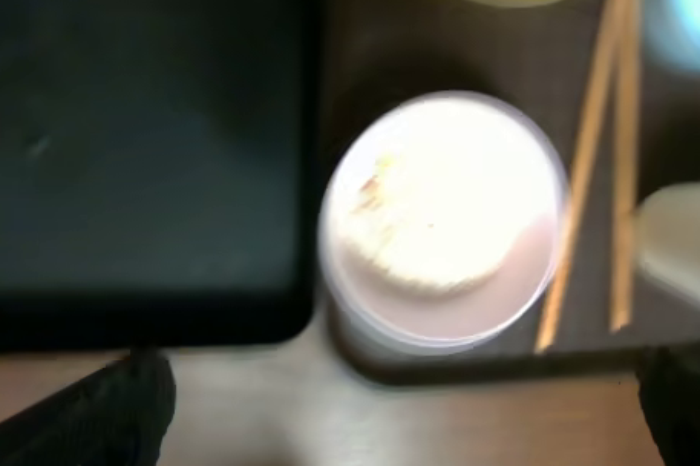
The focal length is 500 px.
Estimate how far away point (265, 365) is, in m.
0.272
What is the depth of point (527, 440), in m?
0.313
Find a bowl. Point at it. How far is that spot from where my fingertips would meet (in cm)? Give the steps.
Where the fingertips would meet: at (398, 371), depth ≈ 9.5 cm
Bowl: at (418, 324), depth ≈ 25.4 cm
Forward = object depth - fingertip depth = 25.4 - 9.5 = 15.9 cm
Right of the fingertips ≈ 0.9 cm
Down from the fingertips ≈ 3.2 cm
Total distance = √(forward² + right² + down²) = √(15.9² + 0.9² + 3.2²) = 16.2 cm
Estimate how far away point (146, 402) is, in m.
0.088
